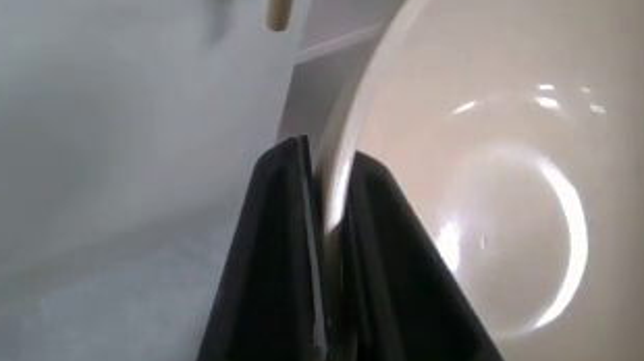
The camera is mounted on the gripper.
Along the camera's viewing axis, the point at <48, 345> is 0.814 meters out.
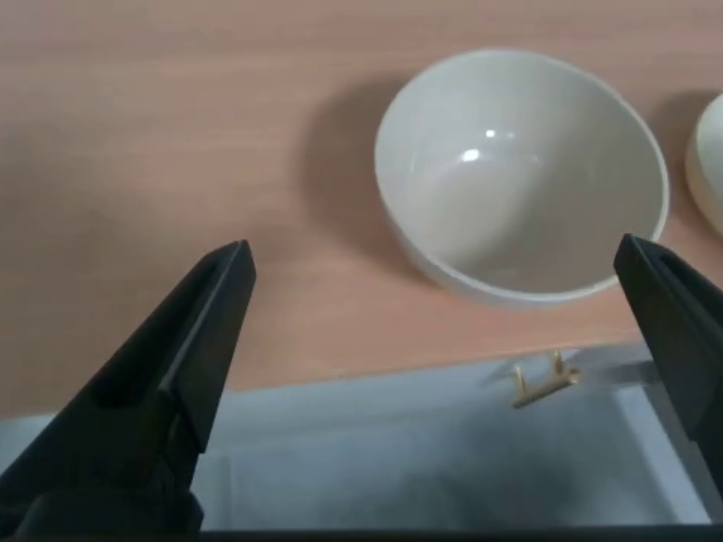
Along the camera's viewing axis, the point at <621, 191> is 0.261 meters out.
